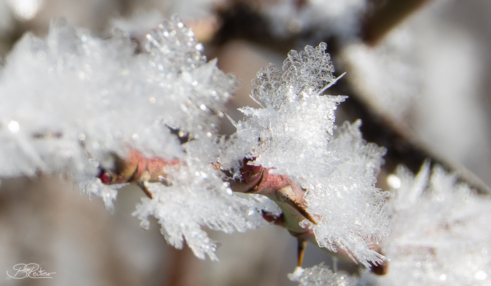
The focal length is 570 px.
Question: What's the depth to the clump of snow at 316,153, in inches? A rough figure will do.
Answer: Depth: 3 in.

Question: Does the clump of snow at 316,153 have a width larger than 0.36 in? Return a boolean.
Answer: True

